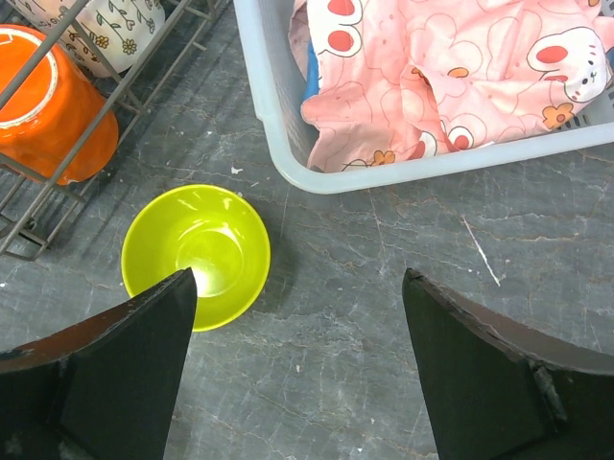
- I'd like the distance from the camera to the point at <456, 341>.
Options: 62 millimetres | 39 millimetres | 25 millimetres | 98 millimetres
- 98 millimetres
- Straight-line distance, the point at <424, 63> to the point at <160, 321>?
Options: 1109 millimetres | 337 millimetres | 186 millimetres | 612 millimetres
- 337 millimetres
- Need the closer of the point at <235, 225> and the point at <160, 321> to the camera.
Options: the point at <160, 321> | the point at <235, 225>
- the point at <160, 321>
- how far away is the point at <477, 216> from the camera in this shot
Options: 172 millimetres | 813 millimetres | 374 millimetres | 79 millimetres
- 374 millimetres
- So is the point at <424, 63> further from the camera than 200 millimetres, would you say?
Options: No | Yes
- Yes
